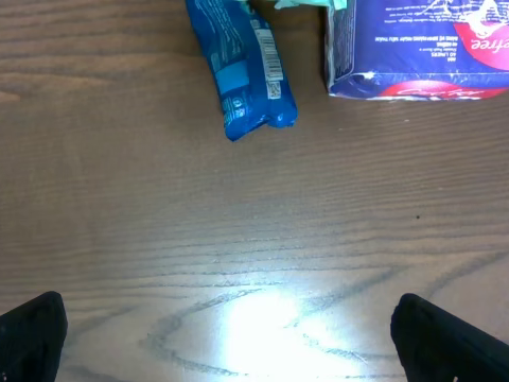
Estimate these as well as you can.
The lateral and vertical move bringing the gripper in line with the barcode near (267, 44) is 28 mm to the right and 59 mm up.
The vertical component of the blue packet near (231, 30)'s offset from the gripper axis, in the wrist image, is 68 mm up.
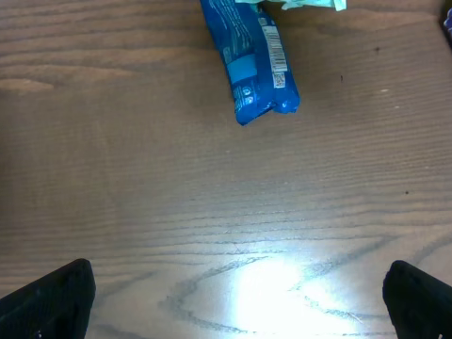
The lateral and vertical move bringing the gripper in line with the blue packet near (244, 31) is 6 mm to the right and 65 mm up.
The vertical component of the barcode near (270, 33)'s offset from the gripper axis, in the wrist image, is 63 mm up.
